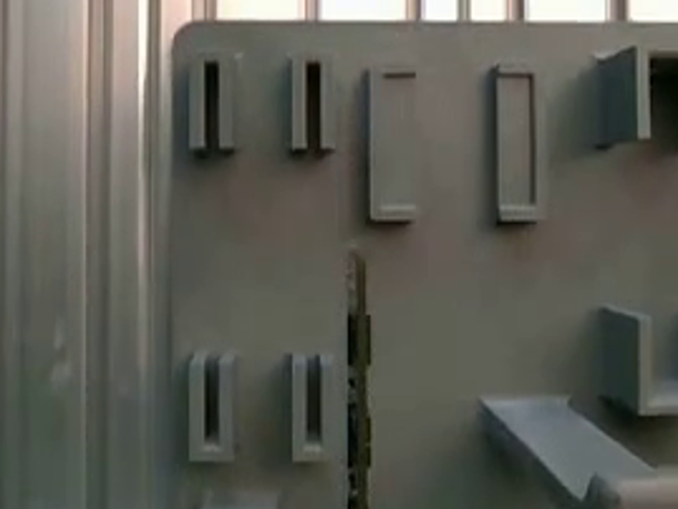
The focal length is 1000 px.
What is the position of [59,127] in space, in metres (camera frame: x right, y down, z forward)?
(-0.106, -0.048, 0.371)

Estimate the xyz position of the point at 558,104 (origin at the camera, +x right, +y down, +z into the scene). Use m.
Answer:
(0.082, -0.057, 0.376)

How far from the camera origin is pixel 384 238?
37.4 cm

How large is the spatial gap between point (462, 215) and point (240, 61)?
0.329ft

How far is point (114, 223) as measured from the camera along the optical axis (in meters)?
0.374

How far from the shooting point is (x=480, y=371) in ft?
1.246

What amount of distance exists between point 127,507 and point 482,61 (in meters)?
0.215

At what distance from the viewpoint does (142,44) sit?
0.371 meters

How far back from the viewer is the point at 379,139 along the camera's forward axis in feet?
1.185

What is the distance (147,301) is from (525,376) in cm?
14.4

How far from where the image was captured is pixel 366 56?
0.369 m

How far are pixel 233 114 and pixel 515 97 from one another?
4.07 inches

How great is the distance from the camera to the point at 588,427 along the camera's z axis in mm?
339

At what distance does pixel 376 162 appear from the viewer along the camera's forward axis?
1.187 ft

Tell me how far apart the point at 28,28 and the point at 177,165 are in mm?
77

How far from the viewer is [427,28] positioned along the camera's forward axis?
1.217 feet

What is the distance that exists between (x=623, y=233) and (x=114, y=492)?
0.215 meters

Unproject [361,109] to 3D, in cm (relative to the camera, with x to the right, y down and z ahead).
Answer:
(0.8, -5.4, 37.0)
